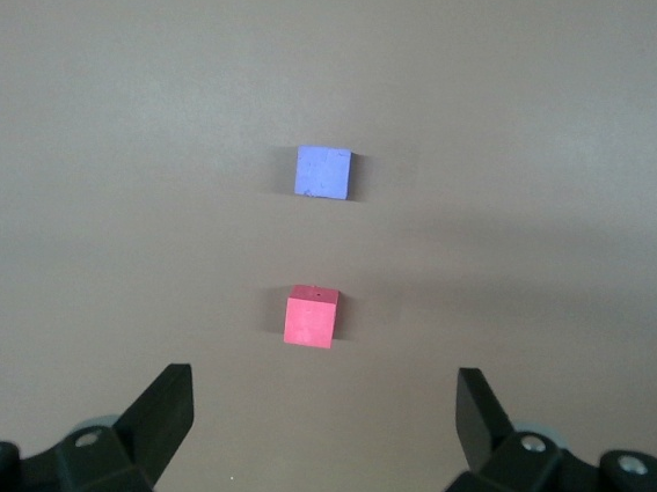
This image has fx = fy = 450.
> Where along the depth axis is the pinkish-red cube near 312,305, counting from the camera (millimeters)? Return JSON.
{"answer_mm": 555}
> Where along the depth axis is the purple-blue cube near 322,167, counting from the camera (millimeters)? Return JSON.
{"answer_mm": 530}
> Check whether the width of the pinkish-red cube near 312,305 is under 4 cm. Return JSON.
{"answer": false}
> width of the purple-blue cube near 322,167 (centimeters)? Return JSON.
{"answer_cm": 6.1}
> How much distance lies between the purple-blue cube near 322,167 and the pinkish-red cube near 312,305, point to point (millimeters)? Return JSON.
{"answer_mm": 169}
